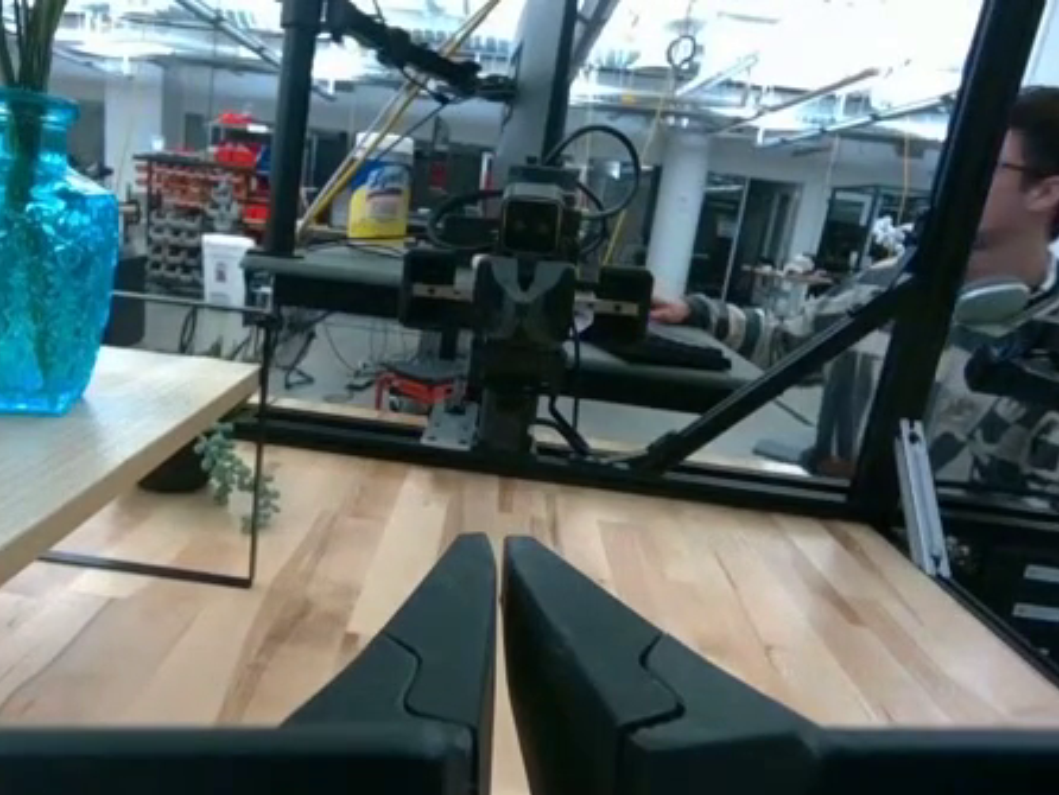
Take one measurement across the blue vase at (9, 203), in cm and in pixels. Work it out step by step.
True size ≈ 12.8 cm
Endpoints: (9, 88), (9, 411)
Size in the image = 411 - 88 = 323 px
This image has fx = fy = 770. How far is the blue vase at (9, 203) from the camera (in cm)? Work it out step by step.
Depth = focal length * true size / size in the image = 770 * 12.8 / 323 = 30.5 cm
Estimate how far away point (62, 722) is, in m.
0.355
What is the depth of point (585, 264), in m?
0.608
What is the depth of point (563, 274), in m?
0.553
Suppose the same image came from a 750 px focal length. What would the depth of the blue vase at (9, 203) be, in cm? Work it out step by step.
Depth = focal length * true size / size in the image = 750 * 12.8 / 323 = 29.7 cm
